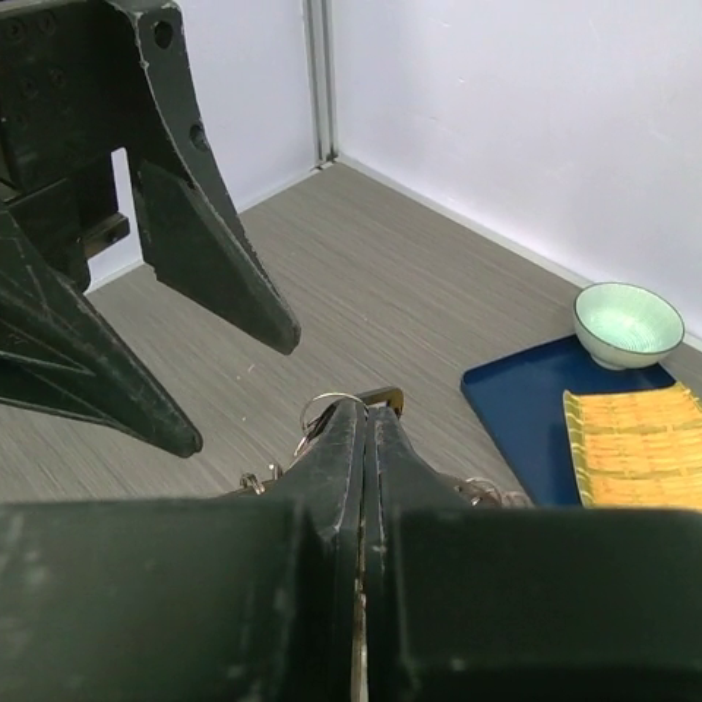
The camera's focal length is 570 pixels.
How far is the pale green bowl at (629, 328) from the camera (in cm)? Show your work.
Real span: about 11.2 cm
Opposite edges: (575, 326), (683, 326)
Apparent span = 683 - 575 = 108 px
Depth = focal length * real span / apparent span = 570 * 11.2 / 108 = 59.1 cm
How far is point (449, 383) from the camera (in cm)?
61.1
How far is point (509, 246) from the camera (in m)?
0.77
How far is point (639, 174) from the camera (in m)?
0.62
